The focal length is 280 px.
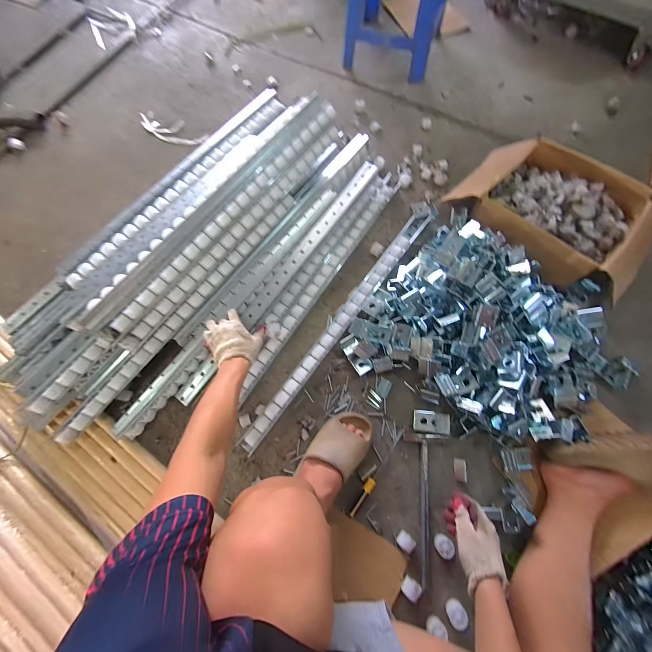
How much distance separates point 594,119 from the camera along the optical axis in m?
1.03

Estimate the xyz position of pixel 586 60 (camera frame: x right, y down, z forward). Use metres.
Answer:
(1.059, -1.081, 1.160)

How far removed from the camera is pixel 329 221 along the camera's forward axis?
779 millimetres

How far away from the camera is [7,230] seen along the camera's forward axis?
90.8 centimetres

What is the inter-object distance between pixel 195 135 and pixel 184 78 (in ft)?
0.99

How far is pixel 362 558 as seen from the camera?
0.60 m

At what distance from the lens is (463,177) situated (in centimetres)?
88.7

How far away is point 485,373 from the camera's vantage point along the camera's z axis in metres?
0.66

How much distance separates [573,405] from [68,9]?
2.34m

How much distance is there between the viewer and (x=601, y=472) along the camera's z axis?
1.849 feet

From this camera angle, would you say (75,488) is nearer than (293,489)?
No

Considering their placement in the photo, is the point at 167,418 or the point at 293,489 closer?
the point at 293,489

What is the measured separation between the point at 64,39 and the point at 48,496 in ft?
5.62

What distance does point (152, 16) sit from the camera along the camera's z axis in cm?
124.3

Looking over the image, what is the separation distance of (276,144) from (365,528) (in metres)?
0.94

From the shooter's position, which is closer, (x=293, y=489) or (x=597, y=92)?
(x=293, y=489)

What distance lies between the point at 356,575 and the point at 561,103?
1.58 meters

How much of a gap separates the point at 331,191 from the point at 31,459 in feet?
3.30

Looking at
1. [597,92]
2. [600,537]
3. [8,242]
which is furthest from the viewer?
[597,92]

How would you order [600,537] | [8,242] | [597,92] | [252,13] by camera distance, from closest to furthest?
1. [600,537]
2. [8,242]
3. [597,92]
4. [252,13]

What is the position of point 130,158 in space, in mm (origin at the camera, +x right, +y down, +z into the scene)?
(-674, -578, 983)

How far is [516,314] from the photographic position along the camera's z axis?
0.65m

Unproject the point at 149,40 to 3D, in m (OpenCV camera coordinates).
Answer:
(-0.743, -1.202, 1.198)
